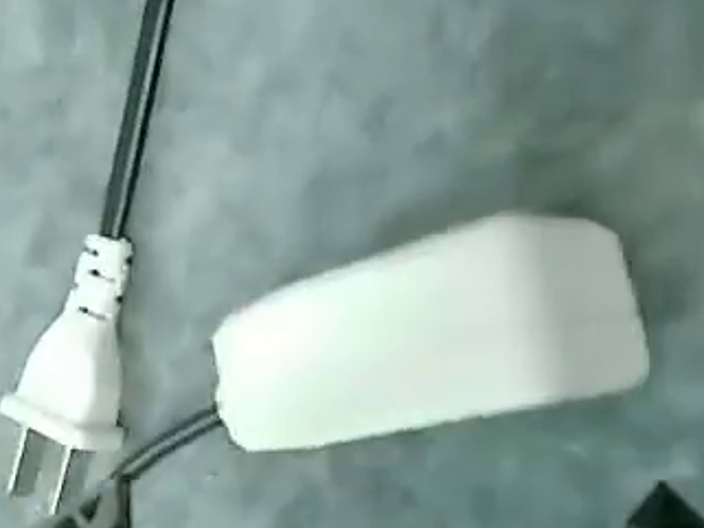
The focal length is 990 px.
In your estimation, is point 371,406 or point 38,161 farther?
point 38,161

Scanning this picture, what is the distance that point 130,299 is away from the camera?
16.8 centimetres

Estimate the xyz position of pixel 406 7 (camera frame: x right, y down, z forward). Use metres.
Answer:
(0.007, -0.036, 0.144)

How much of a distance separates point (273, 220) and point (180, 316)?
0.93 inches

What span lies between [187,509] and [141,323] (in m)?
0.03

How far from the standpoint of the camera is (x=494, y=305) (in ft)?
0.37

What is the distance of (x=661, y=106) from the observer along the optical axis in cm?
12.9

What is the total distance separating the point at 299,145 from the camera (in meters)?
0.15

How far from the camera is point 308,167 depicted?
15.2cm

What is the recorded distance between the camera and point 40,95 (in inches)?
7.13

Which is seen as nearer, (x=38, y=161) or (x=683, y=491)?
(x=683, y=491)

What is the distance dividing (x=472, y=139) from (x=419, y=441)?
0.04 meters

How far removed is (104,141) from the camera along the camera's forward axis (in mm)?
172

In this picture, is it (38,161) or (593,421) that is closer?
(593,421)

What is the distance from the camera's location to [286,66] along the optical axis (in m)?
0.15

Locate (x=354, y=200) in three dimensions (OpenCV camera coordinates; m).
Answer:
(0.000, -0.009, 0.148)

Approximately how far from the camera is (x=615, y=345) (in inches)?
4.71

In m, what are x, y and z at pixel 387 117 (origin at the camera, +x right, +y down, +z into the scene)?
(0.005, -0.021, 0.146)

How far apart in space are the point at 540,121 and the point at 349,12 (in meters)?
0.03

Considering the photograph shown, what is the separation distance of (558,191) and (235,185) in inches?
2.01
